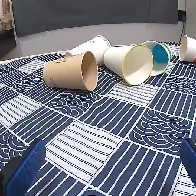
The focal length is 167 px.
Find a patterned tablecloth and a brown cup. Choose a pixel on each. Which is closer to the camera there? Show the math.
Patterned tablecloth: pixel (101, 123), depth ≈ 22.2 cm
Brown cup: pixel (72, 74), depth ≈ 26.0 cm
Comparison: 22.2 < 26.0
Closer: patterned tablecloth
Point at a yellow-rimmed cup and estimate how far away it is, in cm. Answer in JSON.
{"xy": [130, 64], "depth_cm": 31.1}
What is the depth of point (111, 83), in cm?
31.4
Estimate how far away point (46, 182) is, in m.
0.14
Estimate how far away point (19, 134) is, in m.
0.20
